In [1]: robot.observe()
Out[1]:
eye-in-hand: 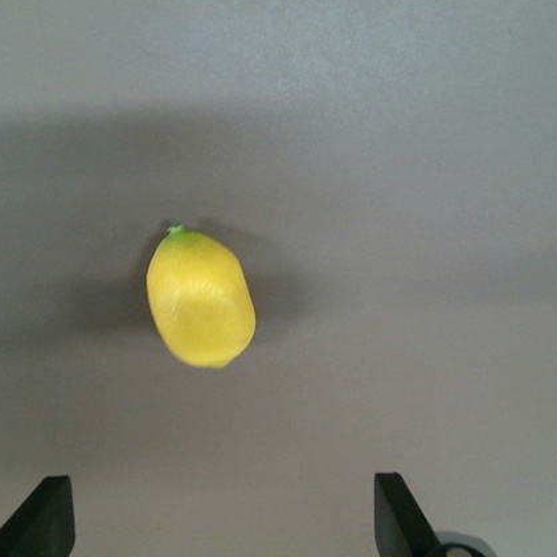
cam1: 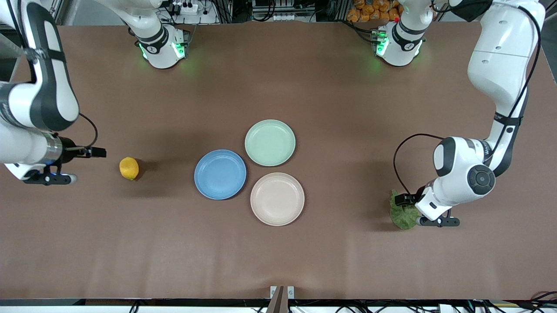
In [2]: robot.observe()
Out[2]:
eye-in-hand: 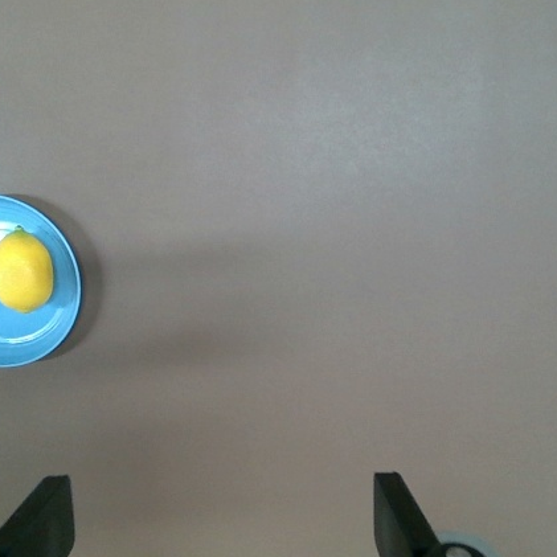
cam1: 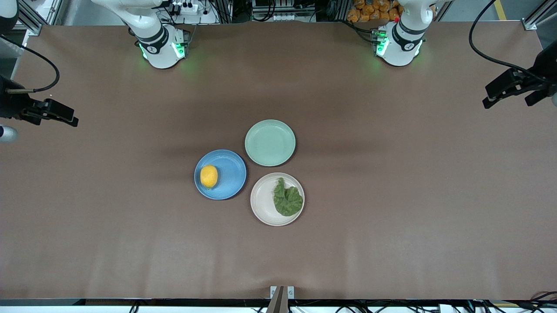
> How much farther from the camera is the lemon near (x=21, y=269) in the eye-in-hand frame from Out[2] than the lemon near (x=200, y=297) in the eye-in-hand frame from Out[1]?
22.9 cm.
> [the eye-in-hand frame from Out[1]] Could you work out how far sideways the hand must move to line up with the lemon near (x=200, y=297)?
Left by 2.1 cm.
